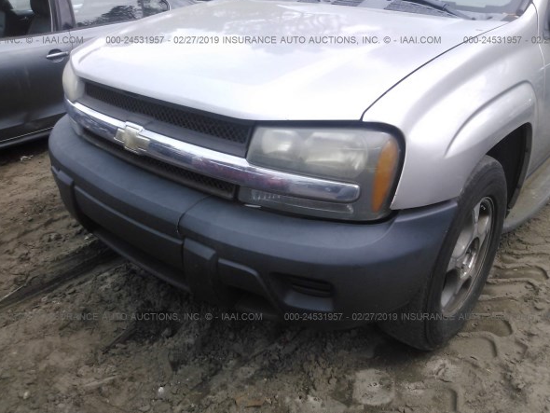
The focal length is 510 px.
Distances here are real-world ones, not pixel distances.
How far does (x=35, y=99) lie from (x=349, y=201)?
342 cm

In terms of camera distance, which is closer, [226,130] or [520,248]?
[226,130]

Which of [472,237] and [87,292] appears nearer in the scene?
[472,237]

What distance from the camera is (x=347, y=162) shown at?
5.22 ft

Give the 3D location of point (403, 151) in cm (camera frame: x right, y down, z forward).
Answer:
(40, -17, 158)

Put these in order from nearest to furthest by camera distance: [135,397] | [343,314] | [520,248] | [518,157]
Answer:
[343,314] → [135,397] → [518,157] → [520,248]

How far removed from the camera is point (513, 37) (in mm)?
2103

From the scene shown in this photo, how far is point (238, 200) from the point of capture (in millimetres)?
1751

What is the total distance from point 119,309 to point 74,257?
582mm

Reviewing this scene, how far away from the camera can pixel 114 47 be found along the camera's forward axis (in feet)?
7.53

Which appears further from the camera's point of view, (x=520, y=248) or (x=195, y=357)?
(x=520, y=248)

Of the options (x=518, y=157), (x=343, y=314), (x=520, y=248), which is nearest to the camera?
(x=343, y=314)

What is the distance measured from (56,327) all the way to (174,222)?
1036 millimetres

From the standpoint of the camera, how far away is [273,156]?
1.65 metres

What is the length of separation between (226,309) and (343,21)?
133 centimetres

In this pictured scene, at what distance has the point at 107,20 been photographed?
449 cm

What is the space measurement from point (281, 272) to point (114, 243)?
0.97 metres

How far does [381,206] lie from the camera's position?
161 cm

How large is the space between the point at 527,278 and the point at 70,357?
7.49 ft

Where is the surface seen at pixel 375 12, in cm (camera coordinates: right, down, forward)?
(47, -91, 236)

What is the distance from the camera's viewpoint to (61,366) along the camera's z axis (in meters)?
2.14

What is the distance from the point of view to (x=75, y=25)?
4.26 metres

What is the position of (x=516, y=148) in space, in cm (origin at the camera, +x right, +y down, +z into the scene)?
(115, -27, 239)
